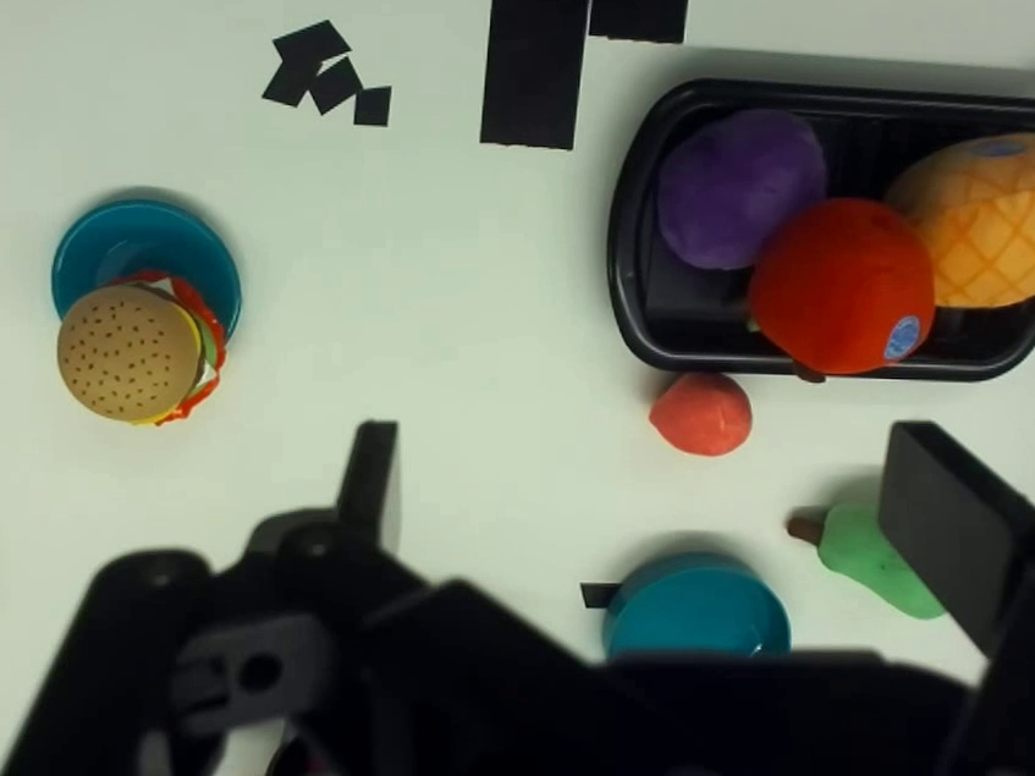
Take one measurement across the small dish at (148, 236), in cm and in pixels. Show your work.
Real size ≈ 9.8 cm
Opposite edges: (55, 253), (237, 271)
Size in the image = √((237 − 55)² + (271 − 253)²) = 183 px
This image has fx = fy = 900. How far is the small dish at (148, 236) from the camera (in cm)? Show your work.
Distance from the camera = focal length × real size / size in the image = 900 × 9.8 / 183 = 48.2 cm
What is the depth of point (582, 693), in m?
0.082
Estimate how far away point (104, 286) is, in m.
0.454
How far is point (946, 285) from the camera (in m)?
0.441
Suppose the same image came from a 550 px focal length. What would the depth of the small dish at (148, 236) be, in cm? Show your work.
Distance from the camera = focal length × real size / size in the image = 550 × 9.8 / 183 = 29.5 cm
